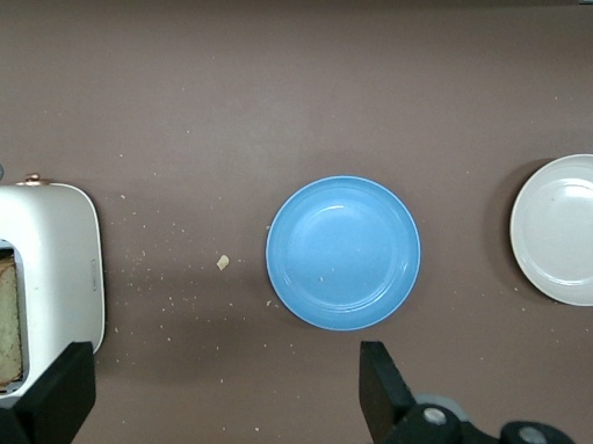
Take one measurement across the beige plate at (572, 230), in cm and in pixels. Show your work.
True size ≈ 19.2 cm
Edge pixels: (566, 157), (566, 303)
Size in the image = 303 - 157 = 146 px
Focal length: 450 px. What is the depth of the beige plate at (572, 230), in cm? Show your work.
Distance = focal length · true size / size in the image = 450 · 19.2 / 146 = 59.2 cm
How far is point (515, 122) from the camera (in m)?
0.604
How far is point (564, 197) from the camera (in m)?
0.597
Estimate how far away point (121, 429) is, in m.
0.588
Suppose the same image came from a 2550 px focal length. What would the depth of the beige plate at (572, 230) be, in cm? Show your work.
Distance = focal length · true size / size in the image = 2550 · 19.2 / 146 = 335.3 cm
